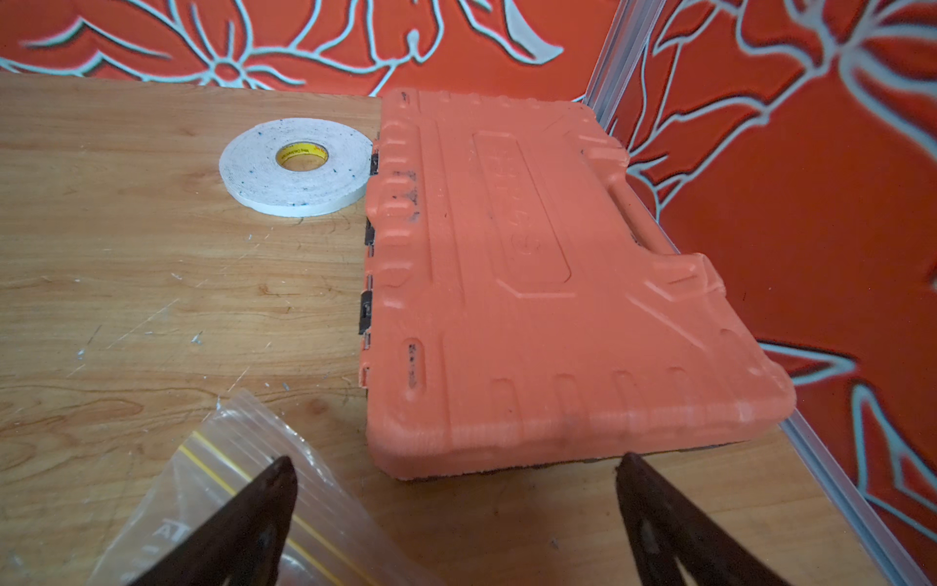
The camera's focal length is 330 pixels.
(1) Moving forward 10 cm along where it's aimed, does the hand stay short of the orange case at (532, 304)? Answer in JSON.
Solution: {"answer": false}
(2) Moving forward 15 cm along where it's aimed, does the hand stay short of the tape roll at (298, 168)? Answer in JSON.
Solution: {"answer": true}
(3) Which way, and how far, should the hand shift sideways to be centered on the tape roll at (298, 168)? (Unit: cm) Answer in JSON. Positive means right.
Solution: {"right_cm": -14.2}
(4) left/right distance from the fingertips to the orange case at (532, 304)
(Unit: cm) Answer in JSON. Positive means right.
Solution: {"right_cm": 3.3}
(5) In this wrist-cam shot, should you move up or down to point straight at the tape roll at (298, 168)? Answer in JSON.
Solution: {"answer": "up"}
